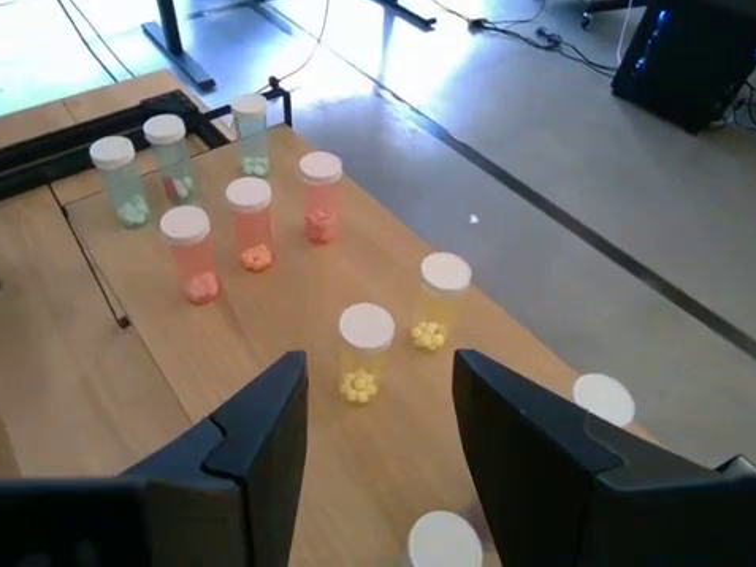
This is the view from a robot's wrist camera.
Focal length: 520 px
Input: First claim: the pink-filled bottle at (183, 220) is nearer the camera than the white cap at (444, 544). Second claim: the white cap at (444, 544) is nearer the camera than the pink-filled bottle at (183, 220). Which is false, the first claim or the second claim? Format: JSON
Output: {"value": "the first claim"}
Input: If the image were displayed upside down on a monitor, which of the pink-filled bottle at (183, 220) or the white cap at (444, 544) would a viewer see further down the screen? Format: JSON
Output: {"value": "the pink-filled bottle"}
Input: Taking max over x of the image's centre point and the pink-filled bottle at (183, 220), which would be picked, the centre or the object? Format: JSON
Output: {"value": "the centre"}
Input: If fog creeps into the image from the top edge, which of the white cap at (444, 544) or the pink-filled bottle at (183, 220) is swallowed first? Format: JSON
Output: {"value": "the pink-filled bottle"}
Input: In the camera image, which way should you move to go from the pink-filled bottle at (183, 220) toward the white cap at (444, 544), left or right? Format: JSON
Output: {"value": "right"}
